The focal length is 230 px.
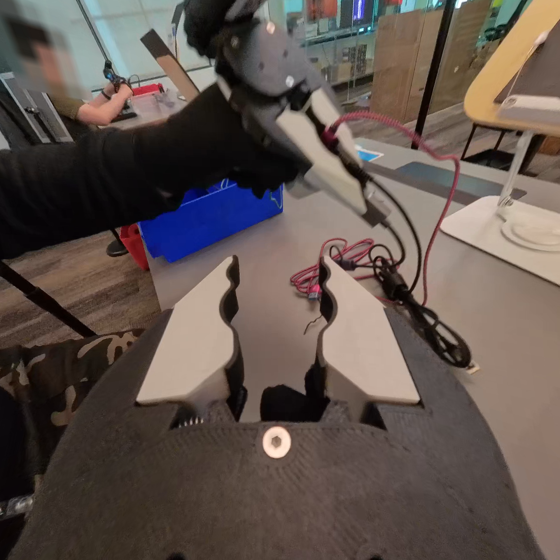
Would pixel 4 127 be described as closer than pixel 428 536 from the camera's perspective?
No

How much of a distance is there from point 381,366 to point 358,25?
21.016 feet

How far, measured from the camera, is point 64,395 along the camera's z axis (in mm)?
303

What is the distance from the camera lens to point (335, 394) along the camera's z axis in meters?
0.072

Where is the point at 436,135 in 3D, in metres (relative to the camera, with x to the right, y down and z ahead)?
(1.691, -1.568, 2.543)

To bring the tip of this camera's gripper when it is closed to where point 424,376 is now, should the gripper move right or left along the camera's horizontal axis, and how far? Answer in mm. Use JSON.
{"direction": "right", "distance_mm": 41}

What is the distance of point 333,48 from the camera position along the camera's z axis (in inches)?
170.80

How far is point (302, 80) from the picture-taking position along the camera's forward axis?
181 mm

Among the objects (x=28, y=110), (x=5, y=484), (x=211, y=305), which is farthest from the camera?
(x=28, y=110)

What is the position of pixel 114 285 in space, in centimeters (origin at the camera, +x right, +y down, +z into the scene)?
(-107.9, 3.5, 153.1)

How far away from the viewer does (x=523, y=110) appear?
284mm

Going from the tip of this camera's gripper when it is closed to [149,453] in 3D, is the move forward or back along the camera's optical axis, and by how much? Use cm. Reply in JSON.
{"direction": "back", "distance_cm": 10.5}

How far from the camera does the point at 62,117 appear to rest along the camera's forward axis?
1386 millimetres

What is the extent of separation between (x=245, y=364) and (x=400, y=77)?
3.662 m

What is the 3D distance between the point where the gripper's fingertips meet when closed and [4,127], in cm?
219.8

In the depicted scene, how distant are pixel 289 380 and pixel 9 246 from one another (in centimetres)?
34.7

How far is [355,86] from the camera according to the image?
4.798 metres

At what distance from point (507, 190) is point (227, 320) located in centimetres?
52.6

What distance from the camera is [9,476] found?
0.224 metres

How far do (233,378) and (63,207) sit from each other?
294mm

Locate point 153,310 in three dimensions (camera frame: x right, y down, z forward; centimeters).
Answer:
(-71.6, 17.1, 133.4)

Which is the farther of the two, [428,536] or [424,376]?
[424,376]

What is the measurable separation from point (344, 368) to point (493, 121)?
17.27 inches

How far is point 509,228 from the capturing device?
0.381m

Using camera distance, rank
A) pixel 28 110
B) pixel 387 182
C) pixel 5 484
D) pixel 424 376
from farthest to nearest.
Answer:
pixel 28 110 → pixel 387 182 → pixel 5 484 → pixel 424 376

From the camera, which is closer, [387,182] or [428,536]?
[428,536]

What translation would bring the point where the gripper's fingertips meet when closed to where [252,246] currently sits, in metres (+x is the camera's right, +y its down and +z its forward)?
(-0.055, -0.051, 0.305)
